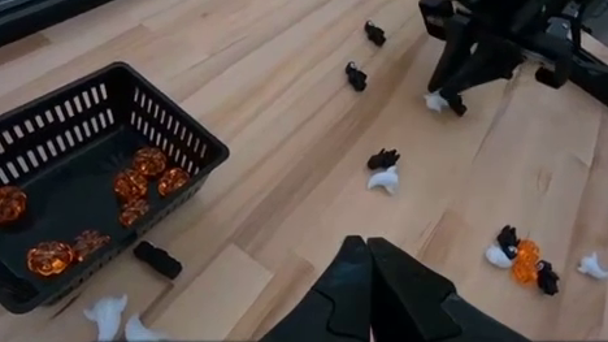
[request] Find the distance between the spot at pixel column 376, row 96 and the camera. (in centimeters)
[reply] approx. 46.4 cm
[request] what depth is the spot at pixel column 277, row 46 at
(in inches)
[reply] approx. 18.3 in
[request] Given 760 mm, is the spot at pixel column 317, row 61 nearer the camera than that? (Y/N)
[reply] Y
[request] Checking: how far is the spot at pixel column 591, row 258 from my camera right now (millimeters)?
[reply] approx. 405 mm
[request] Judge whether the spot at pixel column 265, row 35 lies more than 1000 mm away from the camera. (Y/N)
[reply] N
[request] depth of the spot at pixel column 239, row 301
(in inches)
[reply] approx. 11.8 in
